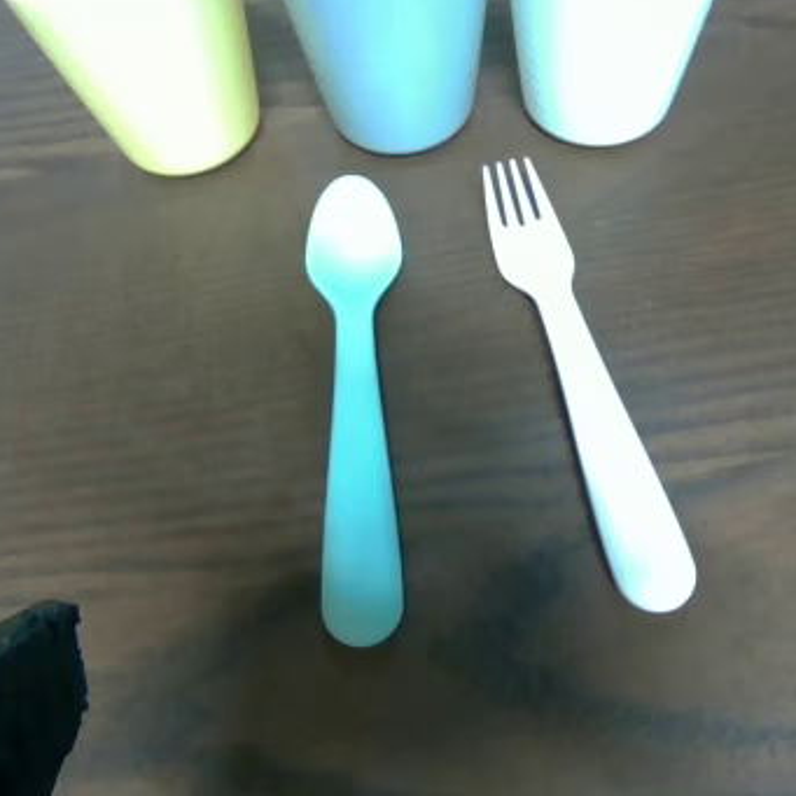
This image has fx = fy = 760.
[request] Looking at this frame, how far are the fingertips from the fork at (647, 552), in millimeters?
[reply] That's about 125 millimeters.
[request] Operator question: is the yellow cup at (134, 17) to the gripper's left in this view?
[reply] yes
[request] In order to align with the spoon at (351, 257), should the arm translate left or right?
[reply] Left, no doubt.
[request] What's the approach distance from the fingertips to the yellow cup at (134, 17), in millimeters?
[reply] 181 millimeters more.
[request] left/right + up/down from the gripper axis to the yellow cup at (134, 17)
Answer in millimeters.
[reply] Move the gripper 90 millimeters left and 70 millimeters up.
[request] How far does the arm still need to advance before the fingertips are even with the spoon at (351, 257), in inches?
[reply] That'd be 7.2 inches.
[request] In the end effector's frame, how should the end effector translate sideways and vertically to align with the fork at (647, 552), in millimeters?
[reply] Aligning the claw with the fork at (647, 552) in gripper coordinates takes 59 millimeters right and 60 millimeters down.
